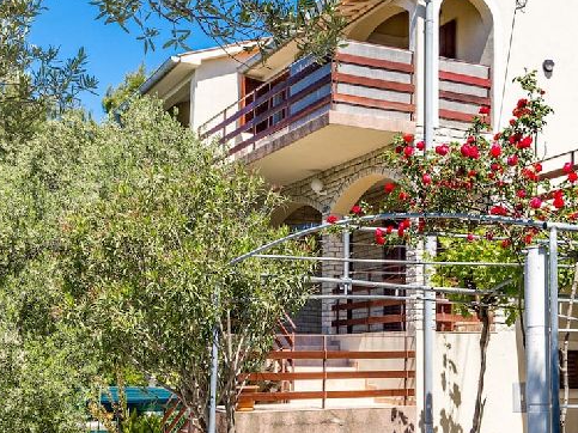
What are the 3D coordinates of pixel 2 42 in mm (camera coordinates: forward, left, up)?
(8961, 2503, 1533)

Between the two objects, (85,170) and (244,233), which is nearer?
(244,233)

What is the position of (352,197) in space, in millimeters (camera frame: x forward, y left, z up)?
(19026, -1255, 356)

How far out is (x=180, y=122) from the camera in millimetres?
27657

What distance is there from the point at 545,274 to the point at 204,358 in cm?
532

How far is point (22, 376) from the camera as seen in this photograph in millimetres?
14920

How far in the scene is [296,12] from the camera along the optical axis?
24.1 feet

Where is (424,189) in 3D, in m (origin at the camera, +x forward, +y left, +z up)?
(13.00, -1.82, 0.36)

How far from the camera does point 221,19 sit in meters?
7.35

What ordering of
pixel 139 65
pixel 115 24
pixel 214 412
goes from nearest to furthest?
1. pixel 115 24
2. pixel 214 412
3. pixel 139 65

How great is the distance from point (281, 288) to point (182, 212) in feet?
5.16

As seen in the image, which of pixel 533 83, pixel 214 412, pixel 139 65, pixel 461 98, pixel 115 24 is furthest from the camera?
pixel 139 65

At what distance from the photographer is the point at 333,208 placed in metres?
19.1

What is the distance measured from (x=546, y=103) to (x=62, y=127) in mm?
12420

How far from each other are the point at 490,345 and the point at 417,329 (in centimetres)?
136

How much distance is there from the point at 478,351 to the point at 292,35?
1015 cm

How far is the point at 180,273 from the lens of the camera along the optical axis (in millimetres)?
11873

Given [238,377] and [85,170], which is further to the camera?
[85,170]

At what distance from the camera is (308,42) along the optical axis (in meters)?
7.50

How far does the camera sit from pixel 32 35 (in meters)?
9.08

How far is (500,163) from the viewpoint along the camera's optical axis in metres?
13.0

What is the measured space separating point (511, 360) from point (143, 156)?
33.3ft

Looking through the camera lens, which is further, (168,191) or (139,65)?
(139,65)
